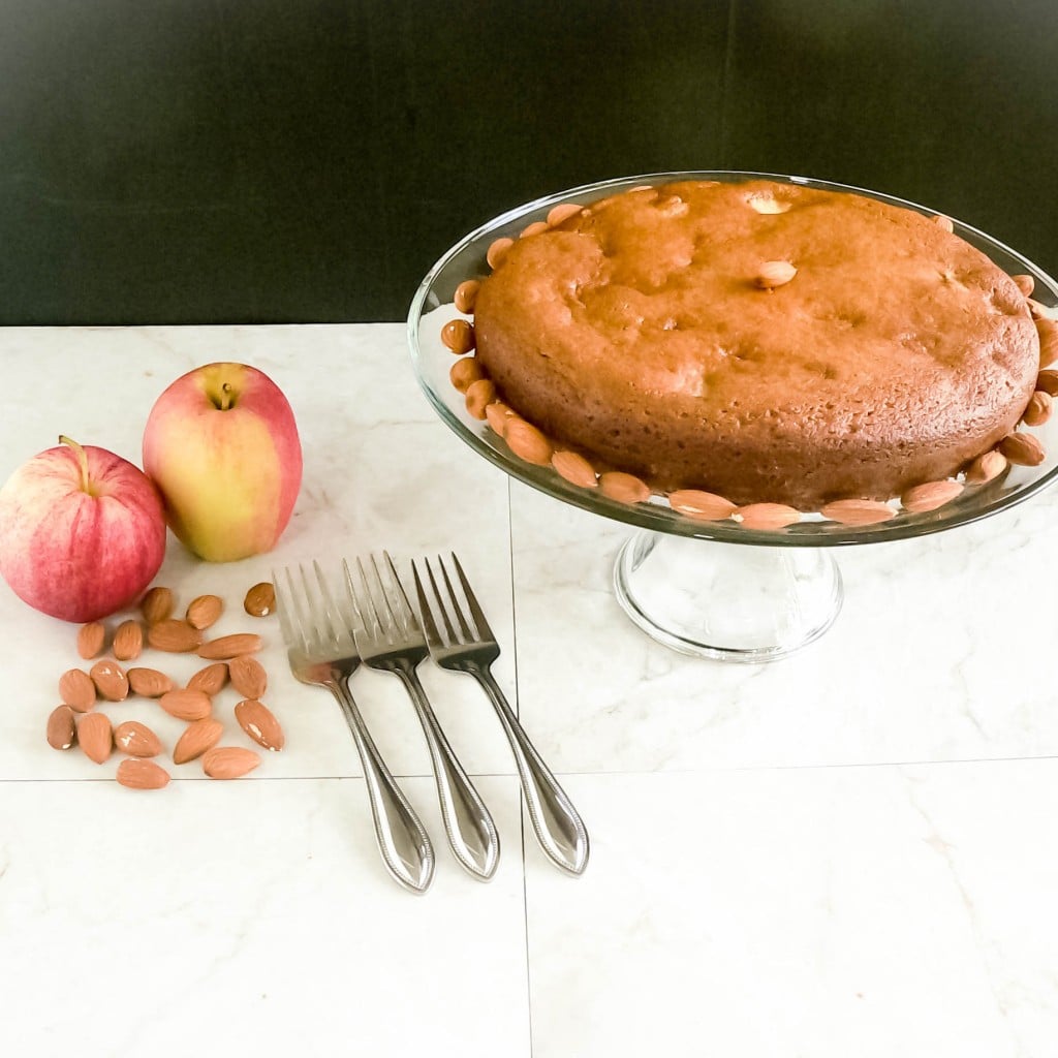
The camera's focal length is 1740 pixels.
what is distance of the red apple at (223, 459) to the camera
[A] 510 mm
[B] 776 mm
[B]
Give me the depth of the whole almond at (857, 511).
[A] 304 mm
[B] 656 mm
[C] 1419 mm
[B]
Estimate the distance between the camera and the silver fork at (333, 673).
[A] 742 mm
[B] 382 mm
[A]
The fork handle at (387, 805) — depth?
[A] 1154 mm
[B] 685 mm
[B]
